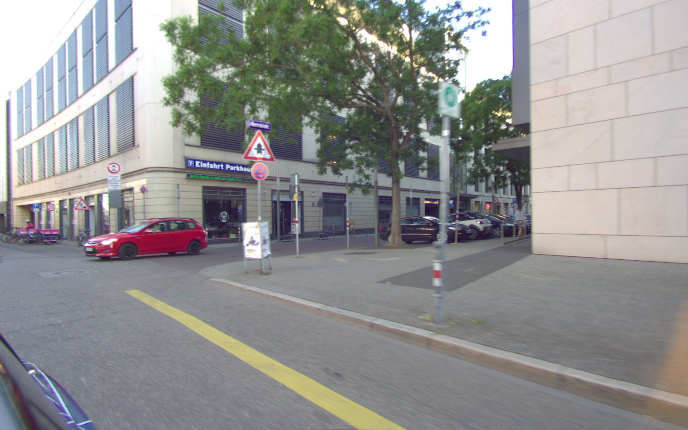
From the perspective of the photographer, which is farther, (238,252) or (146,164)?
(146,164)

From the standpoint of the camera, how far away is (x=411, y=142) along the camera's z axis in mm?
18247

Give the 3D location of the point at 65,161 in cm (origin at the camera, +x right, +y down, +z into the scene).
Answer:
(-2369, -446, 3103)

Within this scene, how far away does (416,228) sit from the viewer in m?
17.5

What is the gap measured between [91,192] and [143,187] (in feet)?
34.6

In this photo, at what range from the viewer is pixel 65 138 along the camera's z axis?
30.8 m

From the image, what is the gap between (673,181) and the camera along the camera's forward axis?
7.97m

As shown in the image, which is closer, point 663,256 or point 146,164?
point 663,256

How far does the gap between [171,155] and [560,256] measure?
18631 mm

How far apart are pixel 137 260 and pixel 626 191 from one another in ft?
44.5

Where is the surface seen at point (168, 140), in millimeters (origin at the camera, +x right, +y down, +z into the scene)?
(-9266, -3889, 19433)

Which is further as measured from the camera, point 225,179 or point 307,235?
point 307,235

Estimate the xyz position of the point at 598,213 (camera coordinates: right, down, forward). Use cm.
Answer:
(654, -1, 901)

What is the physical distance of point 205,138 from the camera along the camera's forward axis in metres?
21.1

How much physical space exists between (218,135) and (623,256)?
20.1 m

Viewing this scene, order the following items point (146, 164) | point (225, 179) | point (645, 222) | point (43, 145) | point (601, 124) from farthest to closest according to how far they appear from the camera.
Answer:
point (43, 145) → point (225, 179) → point (146, 164) → point (601, 124) → point (645, 222)

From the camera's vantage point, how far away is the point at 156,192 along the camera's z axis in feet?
63.0

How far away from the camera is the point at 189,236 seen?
14.7 meters

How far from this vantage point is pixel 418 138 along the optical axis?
16553 millimetres

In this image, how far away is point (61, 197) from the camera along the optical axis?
105 ft

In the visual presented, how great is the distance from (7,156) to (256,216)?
42.4 m

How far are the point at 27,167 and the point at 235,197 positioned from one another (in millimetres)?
32131

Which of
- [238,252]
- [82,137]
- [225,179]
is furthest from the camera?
[82,137]
